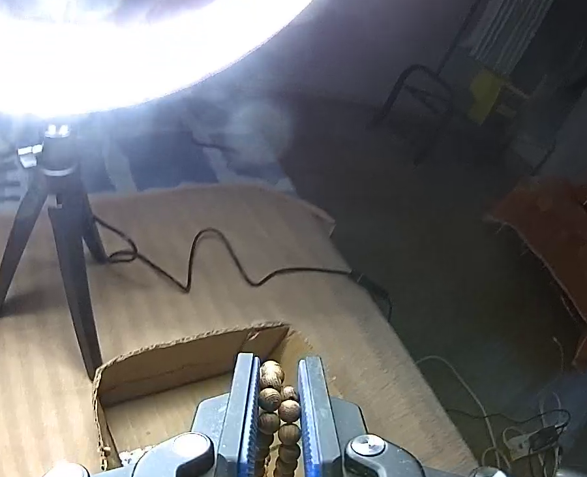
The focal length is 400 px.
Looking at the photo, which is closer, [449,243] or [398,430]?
[398,430]

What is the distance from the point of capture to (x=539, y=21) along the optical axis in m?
1.498

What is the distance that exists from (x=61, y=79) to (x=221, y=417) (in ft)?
0.580

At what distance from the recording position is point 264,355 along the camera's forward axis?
337 millimetres

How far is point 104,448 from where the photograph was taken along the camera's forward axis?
0.615ft

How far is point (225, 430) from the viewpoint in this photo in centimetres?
8.0

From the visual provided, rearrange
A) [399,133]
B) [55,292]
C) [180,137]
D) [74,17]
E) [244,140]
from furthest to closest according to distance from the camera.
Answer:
[399,133] > [244,140] > [180,137] > [55,292] > [74,17]

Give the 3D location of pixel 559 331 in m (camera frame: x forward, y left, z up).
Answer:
(1.220, -0.991, -0.323)

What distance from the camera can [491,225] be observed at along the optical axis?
5.106ft

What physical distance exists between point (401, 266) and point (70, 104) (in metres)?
1.041

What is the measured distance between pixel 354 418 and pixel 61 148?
21.3cm

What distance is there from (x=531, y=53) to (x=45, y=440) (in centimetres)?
231.9

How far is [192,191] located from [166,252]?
0.114m

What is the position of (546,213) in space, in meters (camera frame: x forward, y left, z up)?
(1.306, -0.965, 0.109)

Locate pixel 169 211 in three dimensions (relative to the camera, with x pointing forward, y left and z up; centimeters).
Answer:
(45.2, 14.4, 3.3)

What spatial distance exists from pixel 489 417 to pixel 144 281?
0.852 m

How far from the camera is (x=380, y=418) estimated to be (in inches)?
13.85

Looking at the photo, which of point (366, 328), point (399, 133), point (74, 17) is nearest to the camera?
point (74, 17)

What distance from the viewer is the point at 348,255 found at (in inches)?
42.17

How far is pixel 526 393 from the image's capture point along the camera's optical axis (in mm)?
917

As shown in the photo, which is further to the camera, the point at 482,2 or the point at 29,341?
the point at 482,2

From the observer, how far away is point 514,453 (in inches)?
28.99

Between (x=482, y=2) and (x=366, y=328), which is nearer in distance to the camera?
(x=366, y=328)
